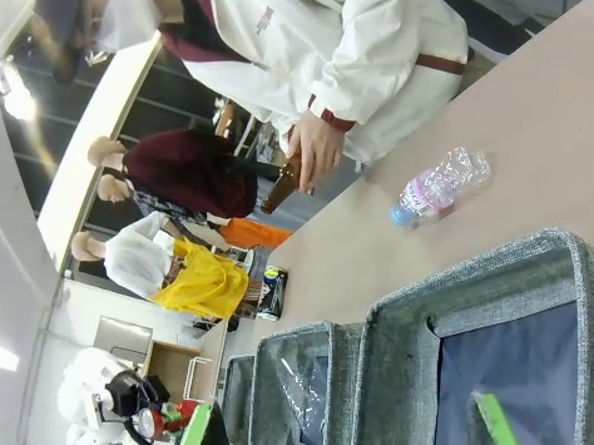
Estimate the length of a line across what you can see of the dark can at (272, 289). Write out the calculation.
True size ≈ 12.7 cm
Opposite edges: (268, 317), (277, 268)
Size in pixels = √((277 - 268)² + (317 - 268)²) = 50 px
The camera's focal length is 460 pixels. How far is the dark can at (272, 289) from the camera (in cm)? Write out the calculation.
Distance = focal length · true size / size in pixels = 460 · 12.7 / 50 = 116.8 cm
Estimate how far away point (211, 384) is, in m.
2.387
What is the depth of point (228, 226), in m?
2.978
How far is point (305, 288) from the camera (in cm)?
100.1
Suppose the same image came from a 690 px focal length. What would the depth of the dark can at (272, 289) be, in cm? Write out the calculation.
Distance = focal length · true size / size in pixels = 690 · 12.7 / 50 = 175.3 cm
